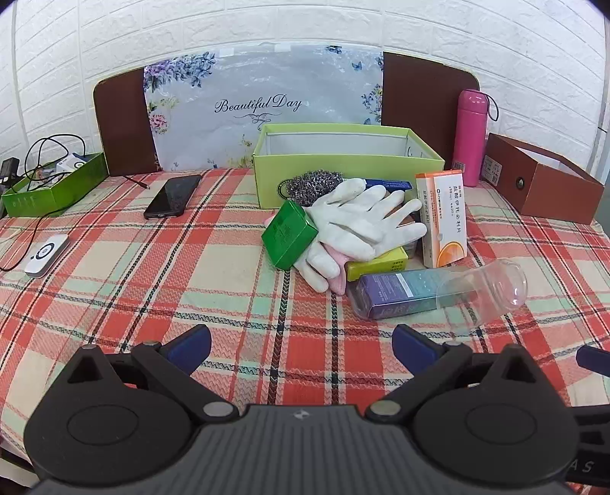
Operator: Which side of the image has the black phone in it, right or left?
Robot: left
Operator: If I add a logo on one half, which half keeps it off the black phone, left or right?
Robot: right
